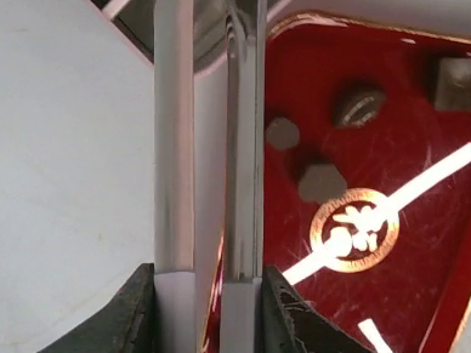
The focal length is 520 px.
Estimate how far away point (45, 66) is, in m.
0.270
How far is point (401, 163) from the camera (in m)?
0.307
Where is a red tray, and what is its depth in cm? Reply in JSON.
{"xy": [395, 292], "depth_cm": 34.4}
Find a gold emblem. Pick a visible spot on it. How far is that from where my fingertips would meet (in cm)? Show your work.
Where the fingertips would meet: at (209, 274), depth: about 14.9 cm
Gold emblem: at (356, 223), depth: about 32.0 cm
Ahead = object depth - fingertip depth = 32.0 - 14.9 = 17.1 cm
Right of the fingertips: about 8.7 cm
Down from the fingertips: about -1.1 cm
Total distance = sqrt(ahead^2 + right^2 + down^2) = sqrt(17.1^2 + 8.7^2 + (-1.1)^2) = 19.2 cm
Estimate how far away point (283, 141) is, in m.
0.286
